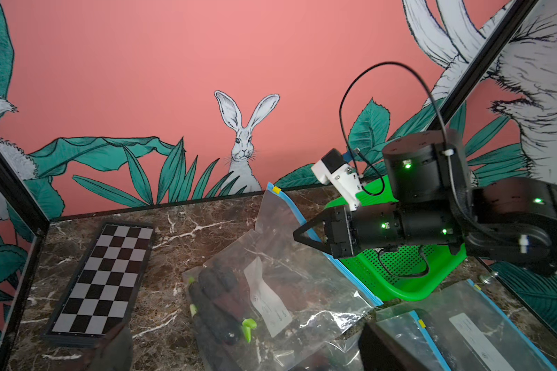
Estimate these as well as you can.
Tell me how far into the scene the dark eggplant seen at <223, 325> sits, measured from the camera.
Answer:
0.450m
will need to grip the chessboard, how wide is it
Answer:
0.137m
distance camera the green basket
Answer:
0.493m
